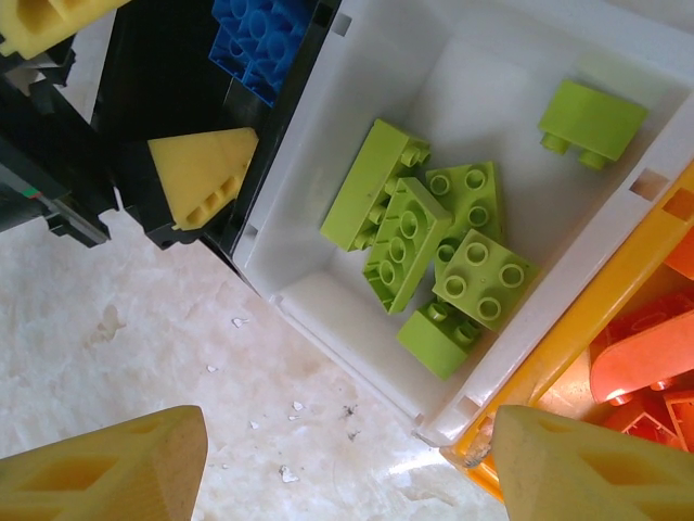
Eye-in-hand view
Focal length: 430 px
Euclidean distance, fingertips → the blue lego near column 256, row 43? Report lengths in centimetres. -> 19.4
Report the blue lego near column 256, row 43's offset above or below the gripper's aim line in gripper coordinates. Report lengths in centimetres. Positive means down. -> -8.0
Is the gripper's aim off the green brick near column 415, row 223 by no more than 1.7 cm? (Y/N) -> N.
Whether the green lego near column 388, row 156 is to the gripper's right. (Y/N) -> Y.
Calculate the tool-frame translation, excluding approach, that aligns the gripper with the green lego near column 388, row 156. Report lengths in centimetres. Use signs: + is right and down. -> (1.9, -3.2)
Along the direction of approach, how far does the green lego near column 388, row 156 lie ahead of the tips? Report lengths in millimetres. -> 130
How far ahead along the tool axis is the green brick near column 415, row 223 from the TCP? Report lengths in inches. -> 4.5
